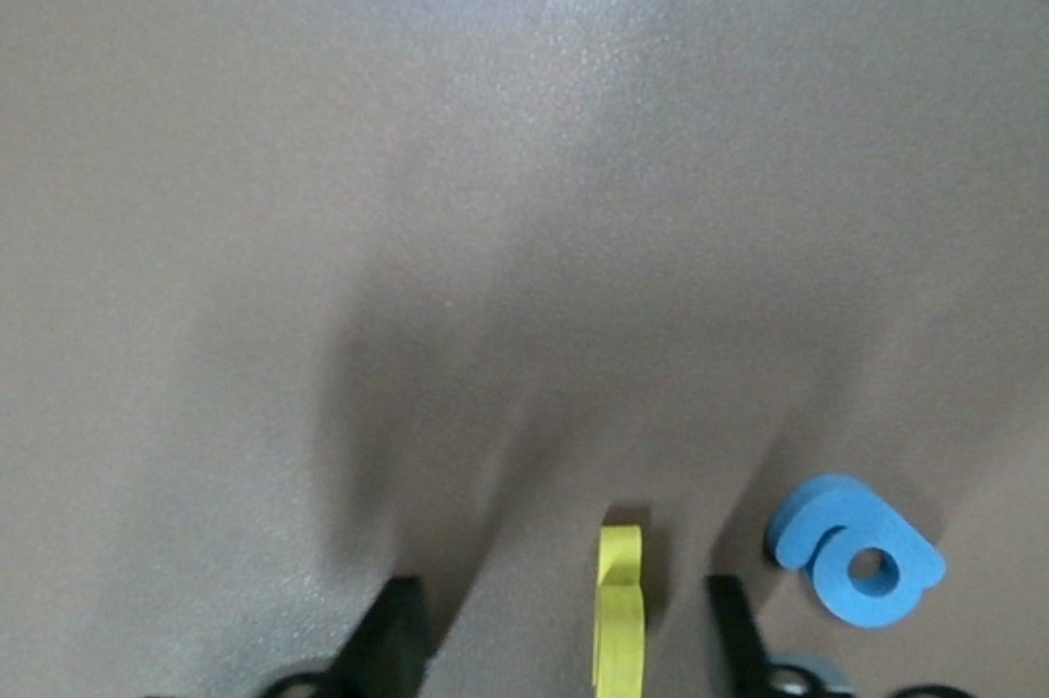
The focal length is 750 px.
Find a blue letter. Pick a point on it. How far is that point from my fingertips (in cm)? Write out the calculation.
Where the fingertips would meet: pixel (563, 605), depth ~ 16.4 cm
Blue letter: pixel (854, 557), depth ~ 15.7 cm
Forward = object depth - fingertip depth = 15.7 - 16.4 = -0.7 cm
Right of the fingertips ~ 6.2 cm
Down from the fingertips ~ -1.2 cm
Distance = sqrt(forward**2 + right**2 + down**2) = sqrt((-0.7)**2 + 6.2**2 + (-1.2)**2) = 6.4 cm
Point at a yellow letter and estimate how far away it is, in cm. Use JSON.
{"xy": [621, 631], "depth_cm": 13.6}
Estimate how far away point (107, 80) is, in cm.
13.4
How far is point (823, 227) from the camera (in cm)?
14.6
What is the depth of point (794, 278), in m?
0.147
